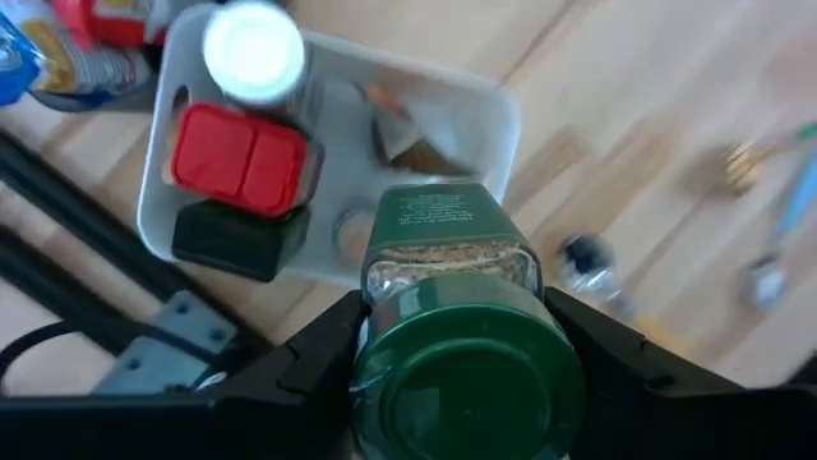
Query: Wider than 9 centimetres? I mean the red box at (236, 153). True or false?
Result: false
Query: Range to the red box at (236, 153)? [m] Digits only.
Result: 0.218
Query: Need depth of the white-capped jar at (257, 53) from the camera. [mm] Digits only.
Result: 189
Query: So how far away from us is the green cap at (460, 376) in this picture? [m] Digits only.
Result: 0.075
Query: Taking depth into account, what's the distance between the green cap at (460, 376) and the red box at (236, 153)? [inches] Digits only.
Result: 7.4
